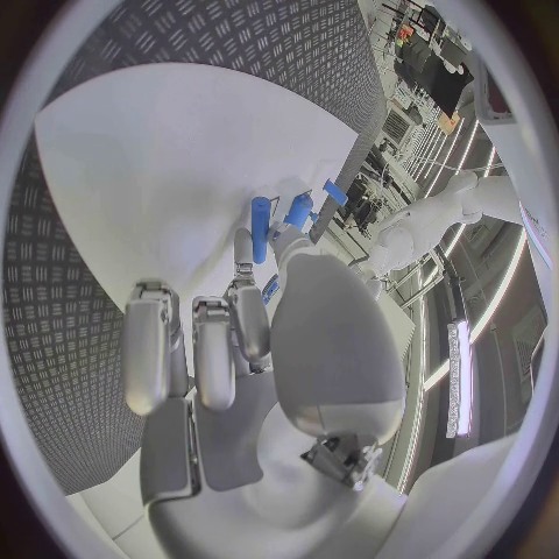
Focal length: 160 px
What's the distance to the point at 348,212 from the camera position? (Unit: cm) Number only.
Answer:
153.8
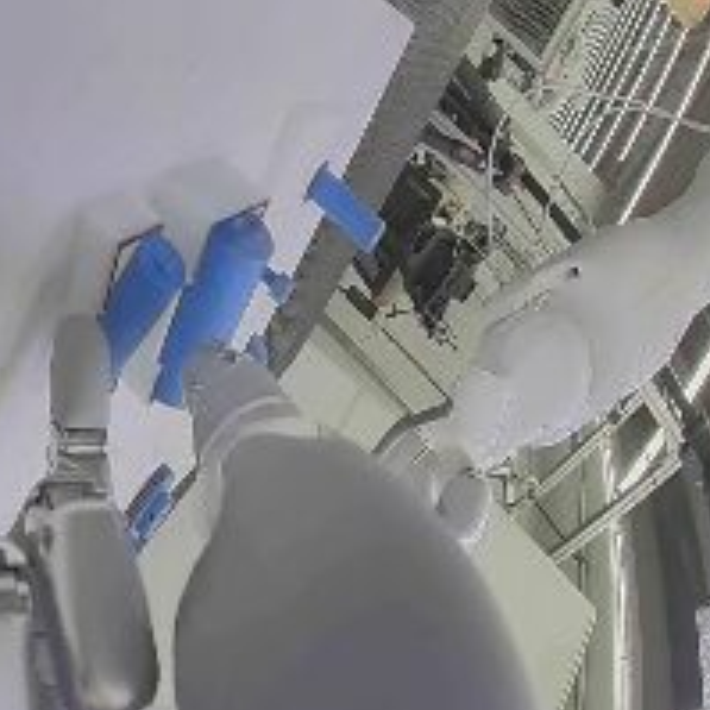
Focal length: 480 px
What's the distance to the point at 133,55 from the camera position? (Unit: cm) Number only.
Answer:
9.1
